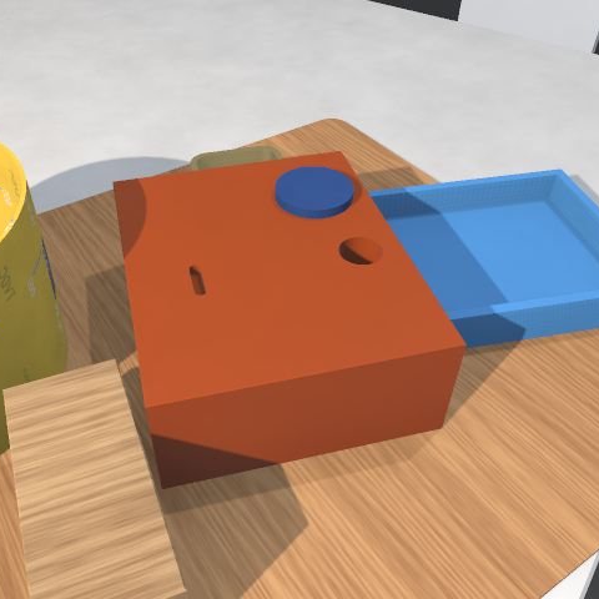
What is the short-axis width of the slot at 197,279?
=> 0.7 cm
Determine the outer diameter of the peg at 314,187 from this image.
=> 5.0 cm
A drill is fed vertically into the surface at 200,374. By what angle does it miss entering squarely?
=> 0 deg
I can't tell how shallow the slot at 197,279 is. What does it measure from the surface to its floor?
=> 0.6 cm
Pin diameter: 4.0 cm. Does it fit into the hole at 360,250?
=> no
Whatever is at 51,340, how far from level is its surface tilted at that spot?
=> 88 deg
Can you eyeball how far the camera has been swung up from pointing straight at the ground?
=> 47 deg
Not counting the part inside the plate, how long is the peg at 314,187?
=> 0.6 cm
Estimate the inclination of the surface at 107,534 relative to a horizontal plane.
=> 0 deg
